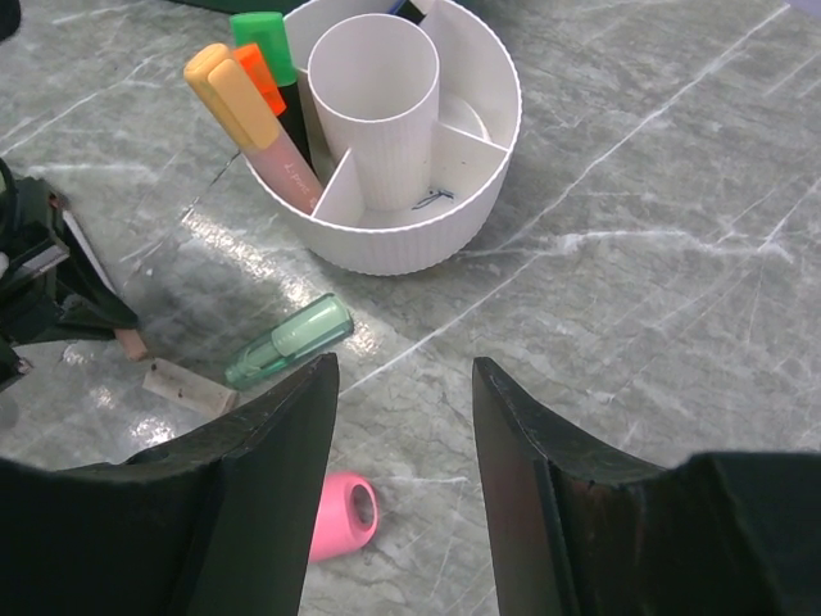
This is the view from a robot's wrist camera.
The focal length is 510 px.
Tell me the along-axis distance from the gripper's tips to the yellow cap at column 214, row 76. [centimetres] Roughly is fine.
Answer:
13 cm
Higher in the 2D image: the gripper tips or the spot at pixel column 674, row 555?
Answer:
the gripper tips
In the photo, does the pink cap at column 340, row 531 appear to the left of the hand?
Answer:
yes
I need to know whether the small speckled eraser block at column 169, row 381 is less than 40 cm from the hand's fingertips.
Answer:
yes
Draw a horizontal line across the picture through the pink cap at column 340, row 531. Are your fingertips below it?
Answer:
no
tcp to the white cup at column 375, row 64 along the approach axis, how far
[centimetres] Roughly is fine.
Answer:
18 cm
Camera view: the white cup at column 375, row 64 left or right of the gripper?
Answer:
left
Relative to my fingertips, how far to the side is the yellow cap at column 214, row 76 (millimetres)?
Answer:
82 mm left
